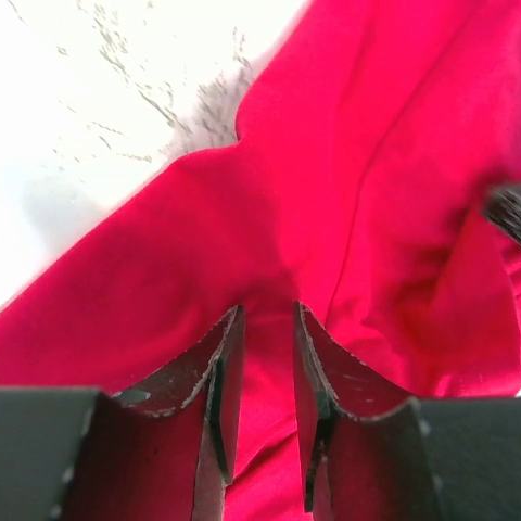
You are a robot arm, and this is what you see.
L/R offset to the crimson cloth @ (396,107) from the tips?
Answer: 4.9 cm to the right, roughly.
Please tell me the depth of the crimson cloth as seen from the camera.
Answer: Somewhere near 15.8 cm.
